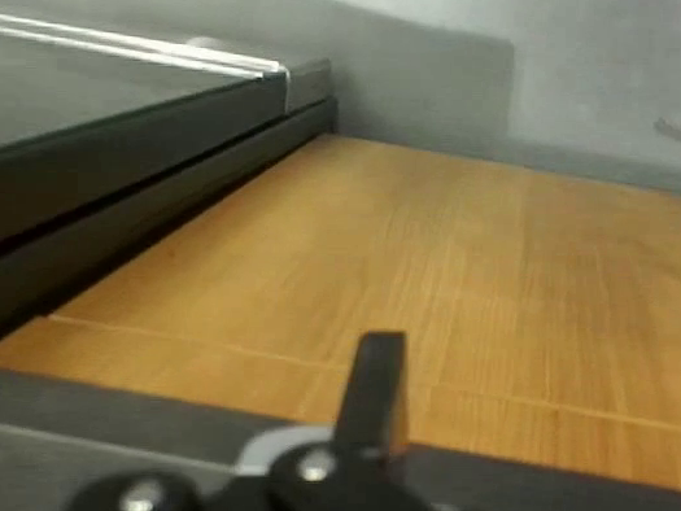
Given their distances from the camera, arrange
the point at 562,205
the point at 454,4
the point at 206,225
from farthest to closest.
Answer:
the point at 454,4, the point at 562,205, the point at 206,225

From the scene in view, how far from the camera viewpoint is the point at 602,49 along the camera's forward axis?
3.330ft

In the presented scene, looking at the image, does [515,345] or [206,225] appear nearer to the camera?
[515,345]

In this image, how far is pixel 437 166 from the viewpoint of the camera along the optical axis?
0.935 m

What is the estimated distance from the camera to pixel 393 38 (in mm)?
1075

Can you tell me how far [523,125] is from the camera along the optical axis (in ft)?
3.477

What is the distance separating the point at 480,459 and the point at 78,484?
0.125m

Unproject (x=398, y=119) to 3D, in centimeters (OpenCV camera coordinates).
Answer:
(6.8, -15.6, 109.8)

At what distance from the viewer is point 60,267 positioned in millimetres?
489

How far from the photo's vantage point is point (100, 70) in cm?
70.2

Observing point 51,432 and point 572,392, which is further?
point 572,392

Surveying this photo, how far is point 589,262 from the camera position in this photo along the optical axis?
66.7 cm

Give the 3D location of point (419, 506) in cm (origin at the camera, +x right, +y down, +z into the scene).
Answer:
(0.9, 2.8, 10.4)

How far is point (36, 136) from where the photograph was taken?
462 mm

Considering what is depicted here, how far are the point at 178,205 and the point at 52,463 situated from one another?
358 millimetres

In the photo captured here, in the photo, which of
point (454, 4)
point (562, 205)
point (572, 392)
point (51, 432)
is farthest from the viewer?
point (454, 4)

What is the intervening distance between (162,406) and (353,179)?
0.533 m

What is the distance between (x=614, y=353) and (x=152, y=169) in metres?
0.291

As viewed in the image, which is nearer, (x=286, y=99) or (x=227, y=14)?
(x=286, y=99)

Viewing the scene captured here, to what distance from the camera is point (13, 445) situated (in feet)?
1.017

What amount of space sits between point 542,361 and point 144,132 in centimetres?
26.5

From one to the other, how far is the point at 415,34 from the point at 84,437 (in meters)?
0.835

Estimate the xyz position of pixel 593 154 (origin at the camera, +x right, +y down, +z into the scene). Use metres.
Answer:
(0.285, -0.114, 1.046)
